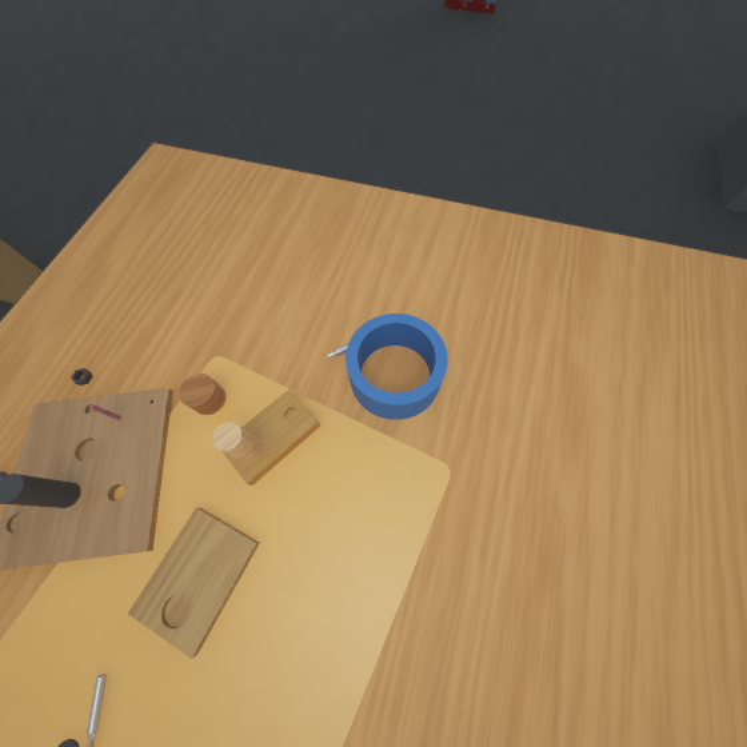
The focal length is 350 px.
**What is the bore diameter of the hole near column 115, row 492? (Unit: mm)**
15

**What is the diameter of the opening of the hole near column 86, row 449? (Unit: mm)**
23

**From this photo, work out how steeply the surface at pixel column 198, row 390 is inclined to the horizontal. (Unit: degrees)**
0

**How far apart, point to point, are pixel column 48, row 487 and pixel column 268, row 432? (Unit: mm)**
186

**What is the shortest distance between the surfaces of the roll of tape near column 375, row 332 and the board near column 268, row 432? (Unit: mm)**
46

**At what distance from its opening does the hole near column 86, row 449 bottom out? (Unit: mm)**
6

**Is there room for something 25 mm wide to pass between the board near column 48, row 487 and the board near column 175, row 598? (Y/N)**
N

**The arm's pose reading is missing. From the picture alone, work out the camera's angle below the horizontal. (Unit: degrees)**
66

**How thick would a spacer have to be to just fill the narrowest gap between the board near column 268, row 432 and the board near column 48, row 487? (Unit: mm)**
61

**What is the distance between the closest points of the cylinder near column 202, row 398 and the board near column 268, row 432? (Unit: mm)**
40

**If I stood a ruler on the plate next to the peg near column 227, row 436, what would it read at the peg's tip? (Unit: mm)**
56

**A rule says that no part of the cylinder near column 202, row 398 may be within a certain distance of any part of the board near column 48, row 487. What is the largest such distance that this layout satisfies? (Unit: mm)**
23

